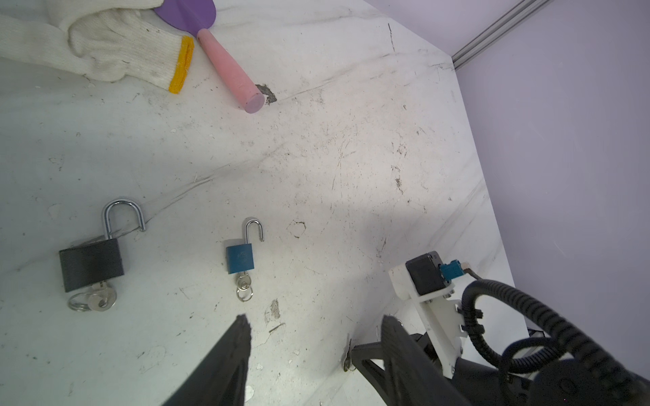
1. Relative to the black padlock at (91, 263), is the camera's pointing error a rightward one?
yes
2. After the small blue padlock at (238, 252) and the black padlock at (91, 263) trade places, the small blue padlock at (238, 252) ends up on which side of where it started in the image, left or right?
left
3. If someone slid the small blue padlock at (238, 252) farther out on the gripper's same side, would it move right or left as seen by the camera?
left
